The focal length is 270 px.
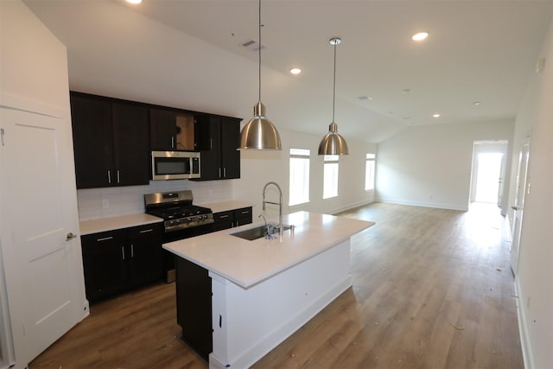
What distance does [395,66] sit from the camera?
3.48 m

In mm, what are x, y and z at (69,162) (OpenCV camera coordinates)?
(-1954, -204, 2531)

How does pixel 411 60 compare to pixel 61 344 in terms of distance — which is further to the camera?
pixel 411 60

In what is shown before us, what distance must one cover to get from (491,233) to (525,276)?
4.02 m

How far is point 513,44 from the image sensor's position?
2820 mm

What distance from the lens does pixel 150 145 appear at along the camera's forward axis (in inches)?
141

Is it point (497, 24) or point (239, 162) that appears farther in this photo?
point (239, 162)

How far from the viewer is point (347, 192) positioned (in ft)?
28.9

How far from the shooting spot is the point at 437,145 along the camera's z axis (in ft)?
29.7

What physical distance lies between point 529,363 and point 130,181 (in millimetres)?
4309

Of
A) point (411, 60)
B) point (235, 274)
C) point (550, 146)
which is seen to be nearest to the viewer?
point (235, 274)

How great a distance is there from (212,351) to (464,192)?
941 cm

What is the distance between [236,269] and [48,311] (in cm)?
187

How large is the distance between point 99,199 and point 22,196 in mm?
1424

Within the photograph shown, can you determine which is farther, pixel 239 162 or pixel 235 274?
pixel 239 162

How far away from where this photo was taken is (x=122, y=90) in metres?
3.20

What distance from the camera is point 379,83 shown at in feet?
13.8

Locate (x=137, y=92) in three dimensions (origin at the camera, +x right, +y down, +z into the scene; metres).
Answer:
(-1.73, -1.14, 3.34)

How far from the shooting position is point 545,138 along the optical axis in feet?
7.63

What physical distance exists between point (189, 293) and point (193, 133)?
2.79m

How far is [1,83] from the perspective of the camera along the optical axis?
1.85 meters

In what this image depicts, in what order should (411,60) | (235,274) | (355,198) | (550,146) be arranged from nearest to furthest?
1. (235,274)
2. (550,146)
3. (411,60)
4. (355,198)

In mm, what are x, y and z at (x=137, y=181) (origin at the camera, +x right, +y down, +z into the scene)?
(-1794, -34, 3469)
